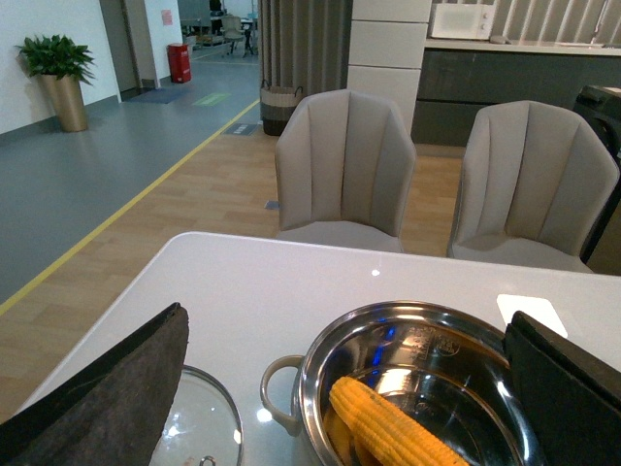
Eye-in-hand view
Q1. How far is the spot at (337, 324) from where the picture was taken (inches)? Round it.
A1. It's 16 inches away.

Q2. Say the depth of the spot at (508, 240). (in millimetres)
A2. Depth: 1409 millimetres.

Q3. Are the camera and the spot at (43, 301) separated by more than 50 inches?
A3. Yes.

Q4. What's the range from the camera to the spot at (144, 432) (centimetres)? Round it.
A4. The depth is 8 centimetres.

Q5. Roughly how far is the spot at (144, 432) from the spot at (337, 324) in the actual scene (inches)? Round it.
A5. Estimated: 13 inches.

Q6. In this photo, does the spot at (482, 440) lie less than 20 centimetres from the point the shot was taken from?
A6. No.

